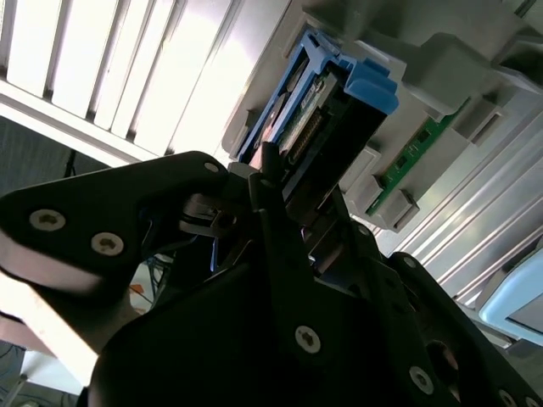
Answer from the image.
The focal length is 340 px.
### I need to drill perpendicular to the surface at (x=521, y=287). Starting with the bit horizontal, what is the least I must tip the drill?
87 deg.

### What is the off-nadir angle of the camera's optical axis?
32 deg.

